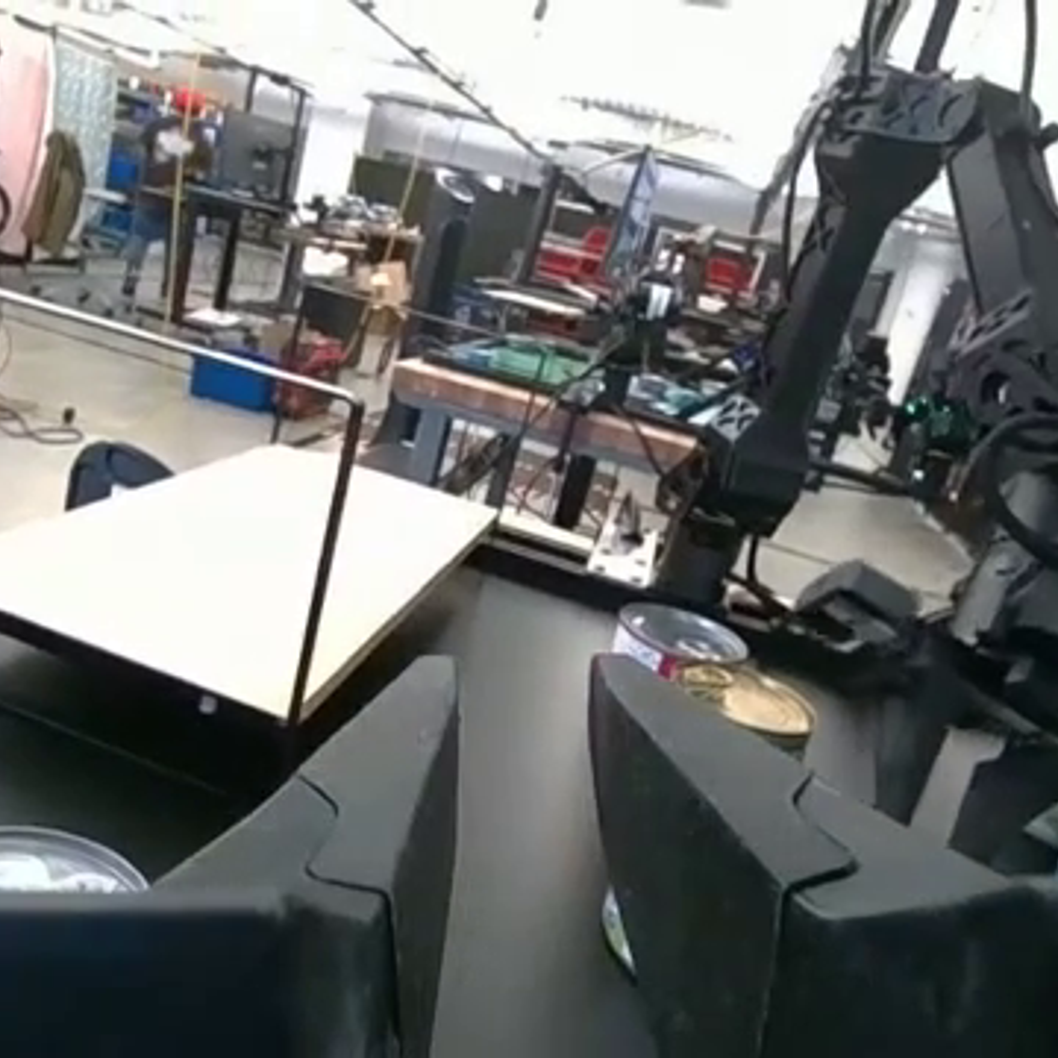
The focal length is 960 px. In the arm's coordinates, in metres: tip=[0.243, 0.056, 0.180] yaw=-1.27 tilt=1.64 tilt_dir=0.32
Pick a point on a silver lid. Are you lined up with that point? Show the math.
Silver lid: pixel (7, 856)
Where the gripper would land if it went straight down: below the image
Error right in the image ≈ -0.114 m
Error up in the image ≈ 0.148 m
Image right, in the arm's axes = (cos(yaw), sin(yaw)) = (cos(-1.27), sin(-1.27)) = (0.296, -0.955)
Image up, in the arm's axes = (-sin(yaw), cos(yaw)) = (0.955, 0.296)
Move = error right × image right + error up × image up = -0.114 × (0.296, -0.955) + 0.148 × (0.955, 0.296) = (0.108, 0.153) m
Target = tip + move = (0.243, 0.056) + (0.108, 0.153) = (0.351, 0.209) m
Distance to move = √(0.108² + 0.153²) = 0.187 m
Lined up (within 0.02 m)? 0.187 ≥ 0.02, so no
